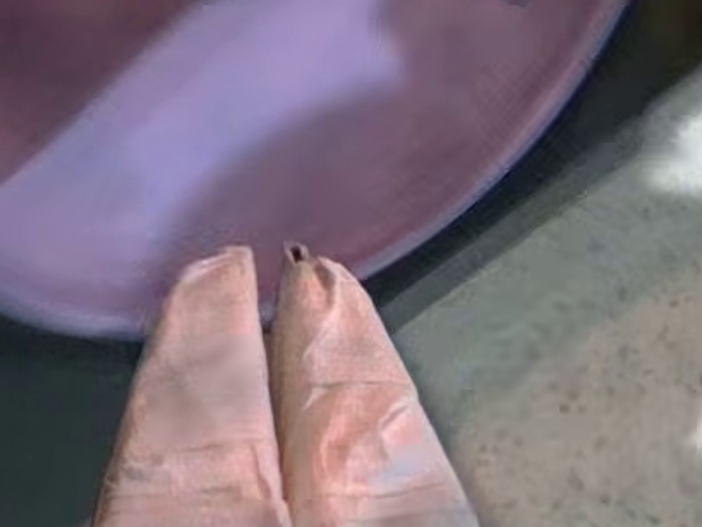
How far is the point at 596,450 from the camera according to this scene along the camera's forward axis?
27.7 cm

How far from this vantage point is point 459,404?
28.7 cm

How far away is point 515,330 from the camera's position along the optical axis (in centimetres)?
28.4

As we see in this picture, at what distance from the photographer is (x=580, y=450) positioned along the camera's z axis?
278 mm

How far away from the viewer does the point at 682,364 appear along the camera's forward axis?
0.273m

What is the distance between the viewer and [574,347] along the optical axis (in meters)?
0.281

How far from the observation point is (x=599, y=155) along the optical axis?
0.278 metres

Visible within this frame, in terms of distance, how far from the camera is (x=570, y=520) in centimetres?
27.7
